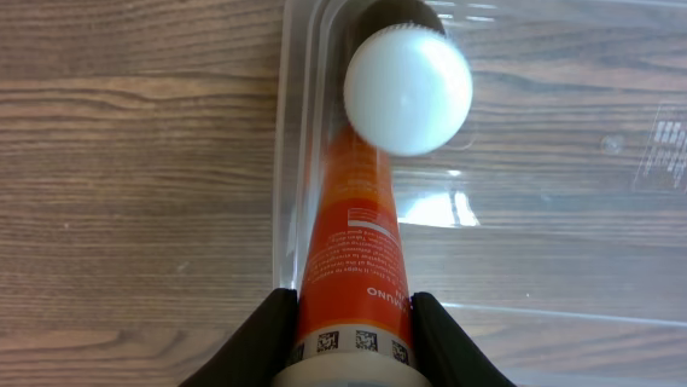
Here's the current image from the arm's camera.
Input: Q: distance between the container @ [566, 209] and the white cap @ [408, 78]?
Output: ~17.8 centimetres
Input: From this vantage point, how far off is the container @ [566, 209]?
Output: ~22.0 centimetres
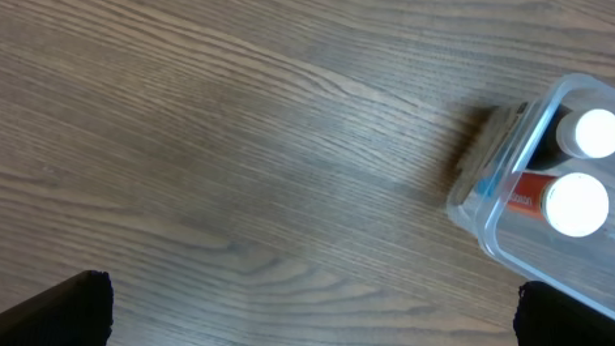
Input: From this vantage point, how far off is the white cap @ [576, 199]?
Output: ~22.4 centimetres
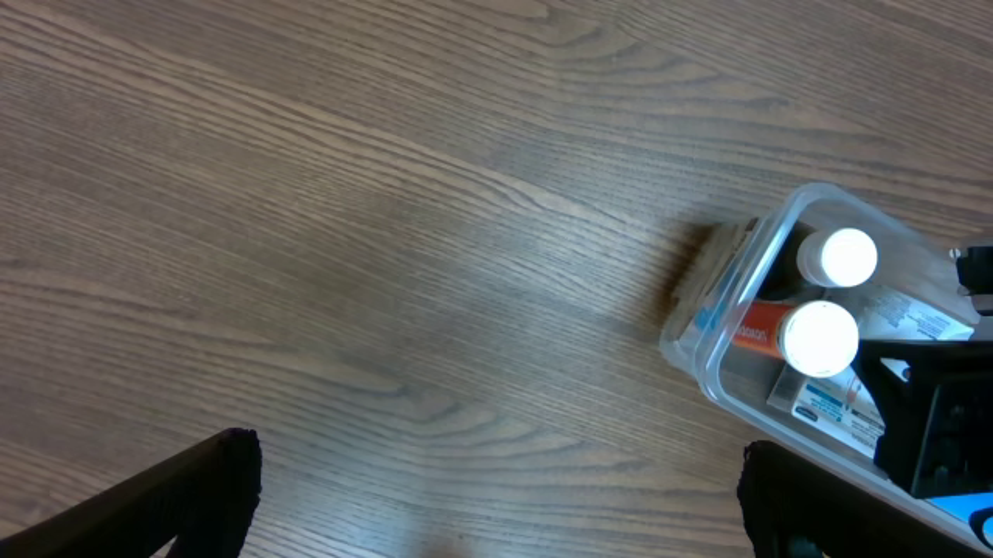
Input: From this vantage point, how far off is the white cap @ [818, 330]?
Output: ~22.2 centimetres
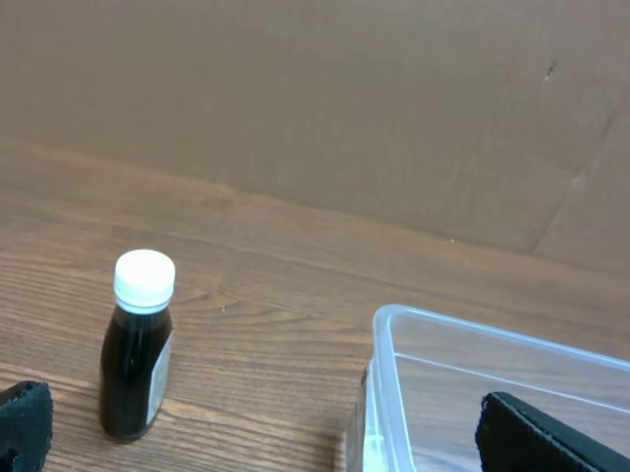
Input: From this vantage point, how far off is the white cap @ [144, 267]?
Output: ~22.4 centimetres
